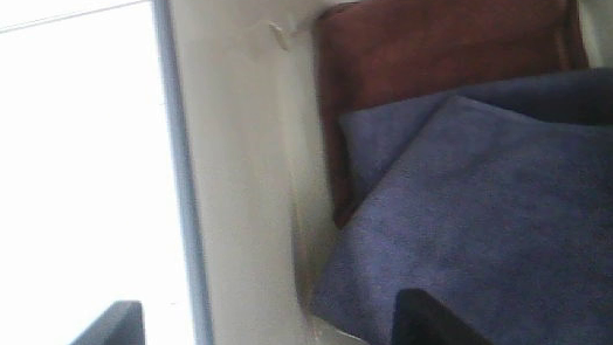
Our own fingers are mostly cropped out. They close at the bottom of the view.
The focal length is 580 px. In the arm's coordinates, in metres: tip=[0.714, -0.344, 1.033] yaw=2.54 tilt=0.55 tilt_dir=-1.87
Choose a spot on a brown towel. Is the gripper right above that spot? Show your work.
Brown towel: at (435, 32)
Where the gripper would land: (319, 299)
Error right in the image ≈ 0.078 m
Error up in the image ≈ 0.173 m
Image right, in the arm's axes = (cos(yaw), sin(yaw)) = (cos(2.54), sin(2.54)) = (-0.824, 0.566)
Image up, in the arm's axes = (-sin(yaw), cos(yaw)) = (-0.566, -0.824)
Move = error right * image right + error up * image up = 0.078 * (-0.824, 0.566) + 0.173 * (-0.566, -0.824) = (-0.162, -0.098) m
Target = tip + move = (0.714, -0.344) + (-0.162, -0.098) = (0.552, -0.442) m
Length of the move = sqrt((-0.162)^2 + (-0.098)^2) = 0.189 m
Lined up (within 0.02 m)? 0.189 >= 0.02, so no
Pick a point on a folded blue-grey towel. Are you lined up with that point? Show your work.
Folded blue-grey towel: at (494, 195)
Where the gripper would land: (319, 299)
Error right in the image ≈ 0.101 m
Error up in the image ≈ 0.060 m
Image right, in the arm's axes = (cos(yaw), sin(yaw)) = (cos(2.54), sin(2.54)) = (-0.824, 0.566)
Image up, in the arm's axes = (-sin(yaw), cos(yaw)) = (-0.566, -0.824)
Move = error right * image right + error up * image up = 0.101 * (-0.824, 0.566) + 0.060 * (-0.566, -0.824) = (-0.117, 0.008) m
Target = tip + move = (0.714, -0.344) + (-0.117, 0.008) = (0.597, -0.336) m
Length of the move = sqrt((-0.117)^2 + 0.008^2) = 0.117 m
Lined up (within 0.02 m)? 0.117 >= 0.02, so no
